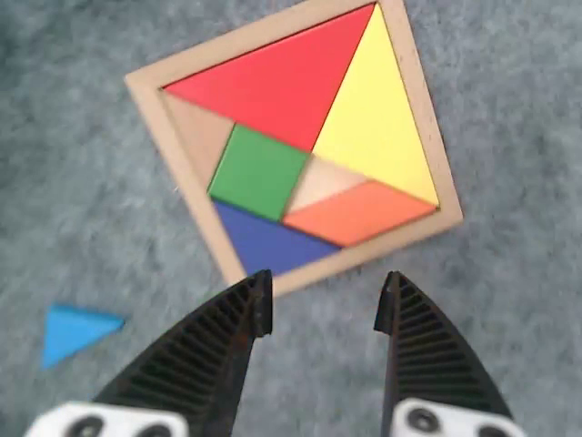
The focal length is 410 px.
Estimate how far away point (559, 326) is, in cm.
25.0
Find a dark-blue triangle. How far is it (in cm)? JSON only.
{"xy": [265, 240], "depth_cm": 20.6}
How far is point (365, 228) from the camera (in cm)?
21.4
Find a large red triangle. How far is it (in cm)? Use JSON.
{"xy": [274, 76], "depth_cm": 19.1}
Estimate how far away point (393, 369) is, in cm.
8.9
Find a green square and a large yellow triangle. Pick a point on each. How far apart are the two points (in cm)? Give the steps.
Green square: at (259, 174), depth: about 20.0 cm
Large yellow triangle: at (377, 119), depth: about 19.9 cm
Gap in the image plane: about 6.3 cm
Depth gap = 20.0 - 19.9 = 0.1 cm
Distance = sqrt(gap in the image plane^2 + depth gap^2) = sqrt(6.3^2 + 0.1^2) = 6.3 cm
